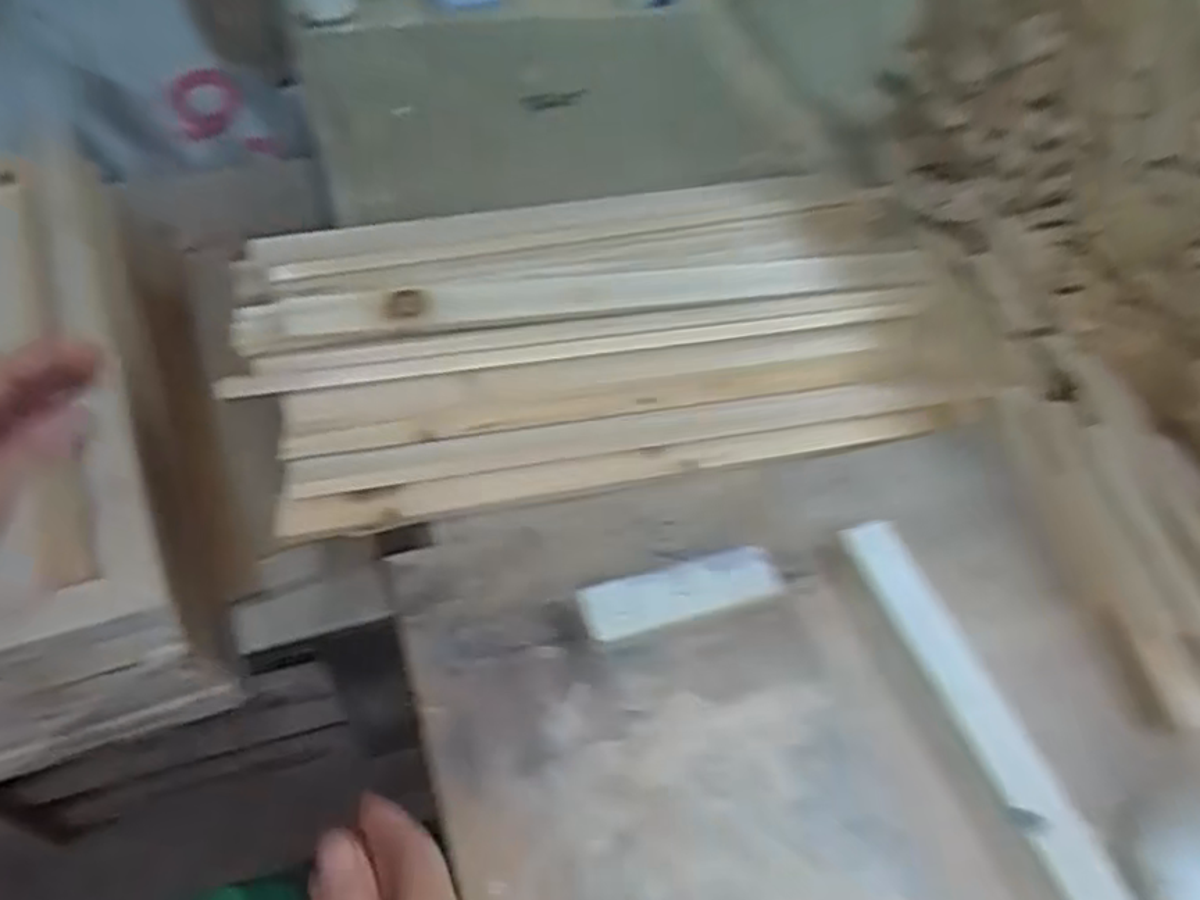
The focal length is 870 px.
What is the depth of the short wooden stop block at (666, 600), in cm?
46.4
